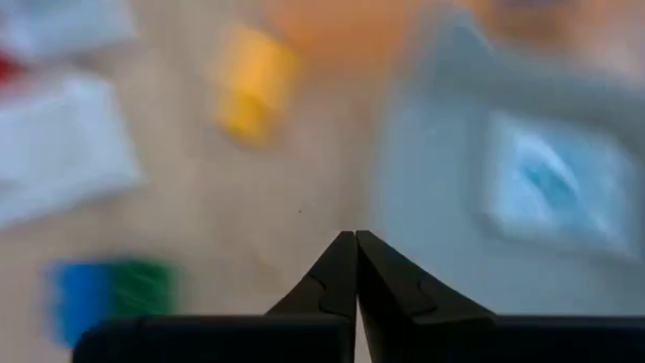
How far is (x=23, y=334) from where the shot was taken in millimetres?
193

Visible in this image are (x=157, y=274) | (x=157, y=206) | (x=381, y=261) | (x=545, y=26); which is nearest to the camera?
(x=381, y=261)

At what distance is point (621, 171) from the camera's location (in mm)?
234

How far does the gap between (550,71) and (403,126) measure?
12.4 centimetres

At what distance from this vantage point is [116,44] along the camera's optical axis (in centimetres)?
21.5

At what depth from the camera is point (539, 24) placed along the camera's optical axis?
257 mm

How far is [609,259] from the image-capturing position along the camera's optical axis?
0.787 feet

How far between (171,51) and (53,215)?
0.408 feet

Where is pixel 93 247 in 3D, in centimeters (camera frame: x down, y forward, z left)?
(4.0, 20.2, 13.8)

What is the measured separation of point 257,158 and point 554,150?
0.21m

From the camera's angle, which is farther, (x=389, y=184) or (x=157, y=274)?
(x=389, y=184)

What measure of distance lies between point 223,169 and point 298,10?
0.396ft

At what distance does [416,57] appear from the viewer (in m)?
0.24

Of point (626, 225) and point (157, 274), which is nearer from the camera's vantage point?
point (157, 274)

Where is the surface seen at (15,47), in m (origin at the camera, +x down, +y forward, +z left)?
(-0.076, 0.192, 0.175)

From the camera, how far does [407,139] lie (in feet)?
0.76

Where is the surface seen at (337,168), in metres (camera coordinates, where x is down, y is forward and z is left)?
(-0.008, 0.226, -0.010)

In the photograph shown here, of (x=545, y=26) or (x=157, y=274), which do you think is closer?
(x=157, y=274)

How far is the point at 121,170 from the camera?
0.19 meters

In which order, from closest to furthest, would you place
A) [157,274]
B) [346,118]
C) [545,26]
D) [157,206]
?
[157,274]
[157,206]
[346,118]
[545,26]

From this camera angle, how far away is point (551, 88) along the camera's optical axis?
0.823 ft

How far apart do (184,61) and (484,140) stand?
209 millimetres

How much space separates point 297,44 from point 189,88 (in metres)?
0.08
